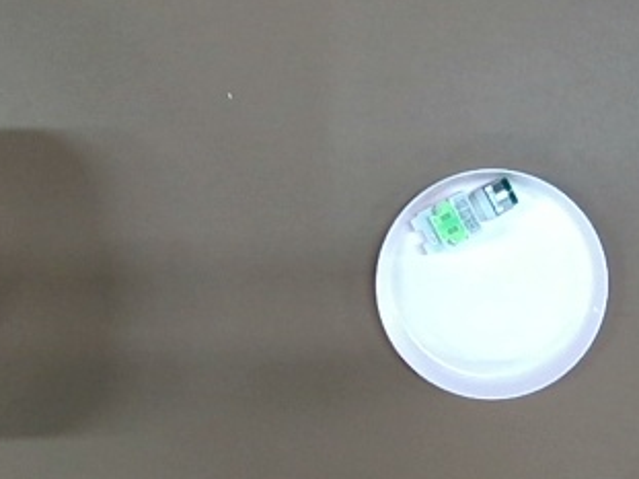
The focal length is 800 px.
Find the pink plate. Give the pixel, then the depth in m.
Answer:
(492, 313), 0.636 m

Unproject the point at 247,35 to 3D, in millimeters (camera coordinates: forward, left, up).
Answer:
(654, 56, 165)

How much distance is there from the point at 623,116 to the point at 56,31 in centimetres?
46.6

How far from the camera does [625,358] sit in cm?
62.5

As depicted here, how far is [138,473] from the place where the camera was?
70.0 cm

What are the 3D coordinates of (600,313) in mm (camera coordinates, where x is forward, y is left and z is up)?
(613, -225, -59)

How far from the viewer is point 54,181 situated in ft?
2.264

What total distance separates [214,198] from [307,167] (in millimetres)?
80

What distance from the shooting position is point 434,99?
0.634m

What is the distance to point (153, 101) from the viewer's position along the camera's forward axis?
67.1cm

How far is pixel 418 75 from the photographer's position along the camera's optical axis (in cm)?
63.4

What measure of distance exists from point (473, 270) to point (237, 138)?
0.722 feet

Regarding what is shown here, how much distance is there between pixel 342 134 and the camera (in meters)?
0.648

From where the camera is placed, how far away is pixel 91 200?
2.253ft

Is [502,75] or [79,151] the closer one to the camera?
[502,75]

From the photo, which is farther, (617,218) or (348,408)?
(348,408)

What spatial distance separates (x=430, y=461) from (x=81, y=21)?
18.16 inches
